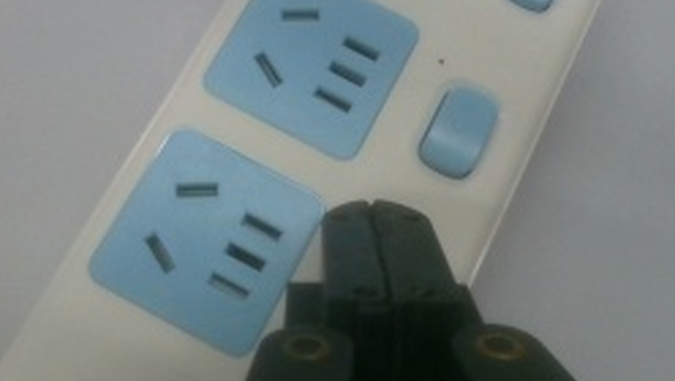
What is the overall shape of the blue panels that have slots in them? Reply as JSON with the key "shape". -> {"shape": "rounded square"}
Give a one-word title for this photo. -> Sockets
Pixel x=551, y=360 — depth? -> Measured from the camera, pixel x=551, y=360 is 69 mm away.
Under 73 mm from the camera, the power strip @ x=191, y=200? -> no
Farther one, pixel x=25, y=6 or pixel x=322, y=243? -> When pixel x=25, y=6 and pixel x=322, y=243 are compared by camera distance, the farther is pixel x=25, y=6.
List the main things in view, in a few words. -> power strip, black gripper, plain grey surface
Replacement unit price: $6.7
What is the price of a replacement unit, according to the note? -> $6.7 per unit
